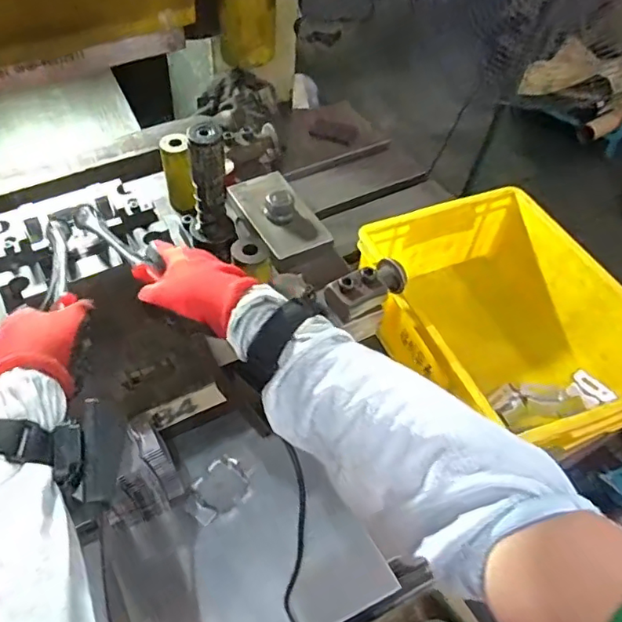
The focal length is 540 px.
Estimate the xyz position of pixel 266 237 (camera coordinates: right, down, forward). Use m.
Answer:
(-0.058, -0.094, 0.683)

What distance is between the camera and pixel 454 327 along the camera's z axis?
0.82 meters

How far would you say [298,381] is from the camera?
0.38m

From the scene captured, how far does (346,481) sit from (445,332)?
0.47 m

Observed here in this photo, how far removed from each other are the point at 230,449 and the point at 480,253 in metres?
0.51

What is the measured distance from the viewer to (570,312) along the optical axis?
775mm

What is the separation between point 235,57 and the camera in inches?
15.03

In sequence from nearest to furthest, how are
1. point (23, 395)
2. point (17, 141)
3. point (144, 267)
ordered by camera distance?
point (23, 395)
point (144, 267)
point (17, 141)

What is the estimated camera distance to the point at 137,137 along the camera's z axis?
0.93 metres

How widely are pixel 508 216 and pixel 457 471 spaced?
60.5 centimetres

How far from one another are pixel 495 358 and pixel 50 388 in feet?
2.08

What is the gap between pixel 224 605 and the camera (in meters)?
0.56

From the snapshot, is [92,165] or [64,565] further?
[92,165]

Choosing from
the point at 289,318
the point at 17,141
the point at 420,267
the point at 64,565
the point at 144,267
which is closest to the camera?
the point at 64,565

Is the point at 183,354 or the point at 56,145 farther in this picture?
the point at 56,145

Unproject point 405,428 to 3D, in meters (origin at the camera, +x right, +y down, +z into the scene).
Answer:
(0.056, 0.072, 0.332)

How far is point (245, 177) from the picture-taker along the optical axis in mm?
779

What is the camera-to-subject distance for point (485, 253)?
88.2 cm

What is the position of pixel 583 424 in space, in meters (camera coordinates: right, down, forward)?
(0.283, 0.120, 0.592)

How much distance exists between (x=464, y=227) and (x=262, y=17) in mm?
550

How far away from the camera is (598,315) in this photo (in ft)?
2.41

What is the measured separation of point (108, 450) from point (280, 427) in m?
0.12

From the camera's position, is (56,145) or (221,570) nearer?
(221,570)
